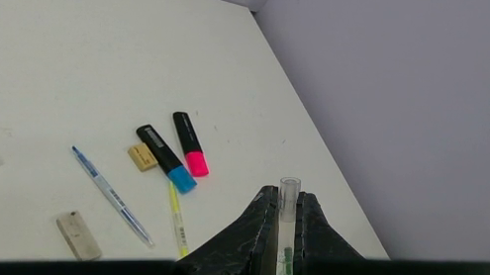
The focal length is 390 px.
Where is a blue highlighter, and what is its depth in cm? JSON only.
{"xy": [168, 160], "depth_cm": 50.6}
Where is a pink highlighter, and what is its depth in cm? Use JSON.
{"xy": [197, 165], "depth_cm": 53.8}
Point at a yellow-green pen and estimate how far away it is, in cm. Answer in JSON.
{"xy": [179, 229], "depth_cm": 47.6}
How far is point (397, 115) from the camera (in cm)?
76.0
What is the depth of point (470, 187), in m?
0.694
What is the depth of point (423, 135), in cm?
73.4
